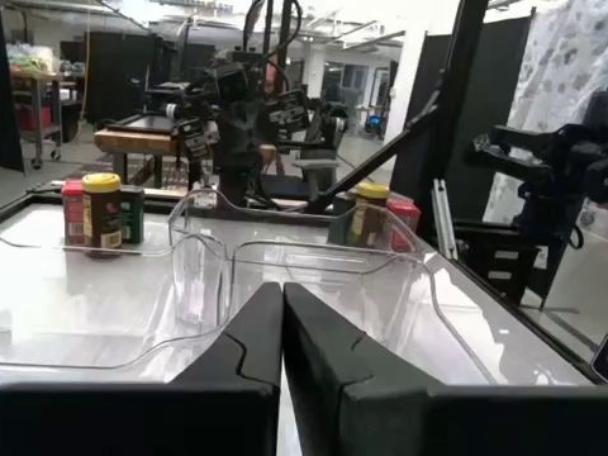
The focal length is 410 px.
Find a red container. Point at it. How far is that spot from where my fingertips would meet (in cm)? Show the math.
Where the fingertips would meet: pixel (285, 303), depth: about 11.0 cm
Red container: pixel (71, 190), depth: about 56.4 cm
Ahead = object depth - fingertip depth = 56.4 - 11.0 = 45.4 cm
Right of the fingertips: about -25.2 cm
Down from the fingertips: about -7.5 cm
Total distance = sqrt(ahead^2 + right^2 + down^2) = sqrt(45.4^2 + (-25.2)^2 + (-7.5)^2) = 52.5 cm
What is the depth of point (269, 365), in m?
0.06
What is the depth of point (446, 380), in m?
0.37
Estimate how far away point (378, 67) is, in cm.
417.9
